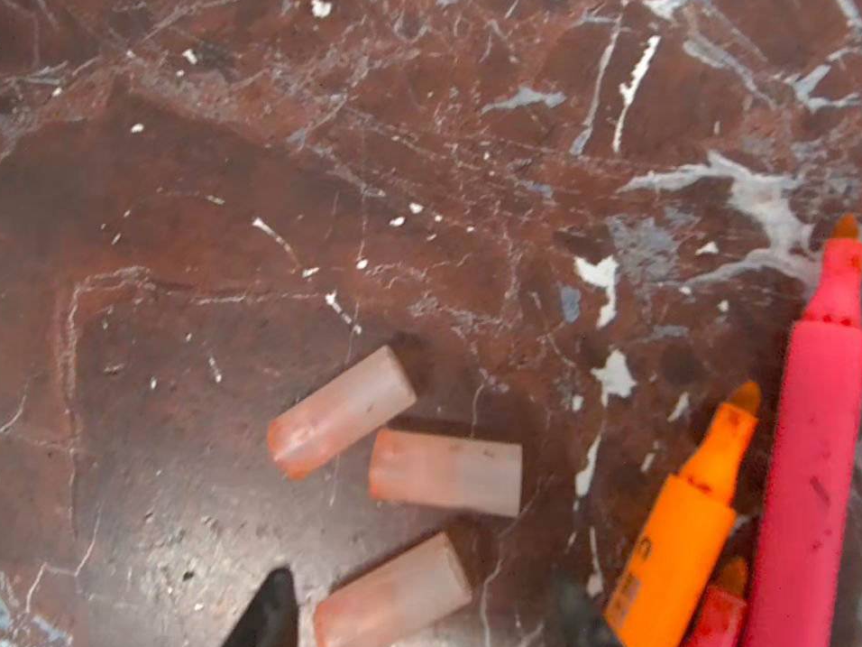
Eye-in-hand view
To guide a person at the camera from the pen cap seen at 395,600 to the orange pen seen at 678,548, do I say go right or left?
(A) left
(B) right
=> (B)
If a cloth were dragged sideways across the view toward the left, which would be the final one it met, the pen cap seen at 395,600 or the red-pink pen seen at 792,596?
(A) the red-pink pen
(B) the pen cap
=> (B)
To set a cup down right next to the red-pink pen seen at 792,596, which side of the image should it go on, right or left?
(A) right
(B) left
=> (A)
